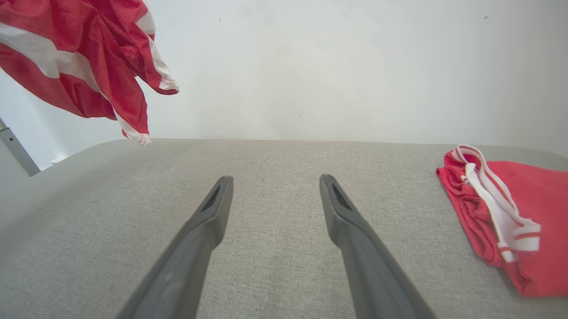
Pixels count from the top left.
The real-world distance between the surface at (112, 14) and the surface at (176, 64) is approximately 38.2 cm.
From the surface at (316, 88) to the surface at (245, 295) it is 50.0 cm.
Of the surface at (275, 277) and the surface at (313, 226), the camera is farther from the surface at (313, 226).
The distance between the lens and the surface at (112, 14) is 25.6 cm.
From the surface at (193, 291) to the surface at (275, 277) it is 13.6 cm.
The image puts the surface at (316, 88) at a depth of 54.7 cm.
